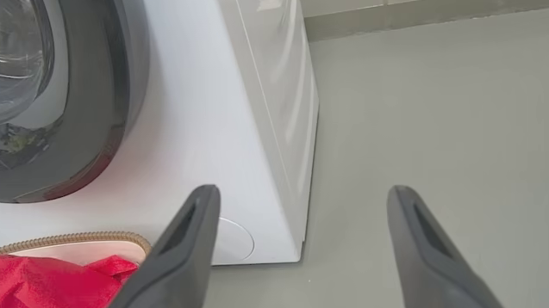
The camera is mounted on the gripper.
range to the spot at pixel <432, 26> (centimetres) = 100.4
lens-to-spot at pixel <495, 207> distance (centimetres) = 55.6
the spot at pixel <433, 107> depth (from camera) (centimetres) = 76.1
the spot at pixel <383, 241> depth value (centimetres) = 56.3
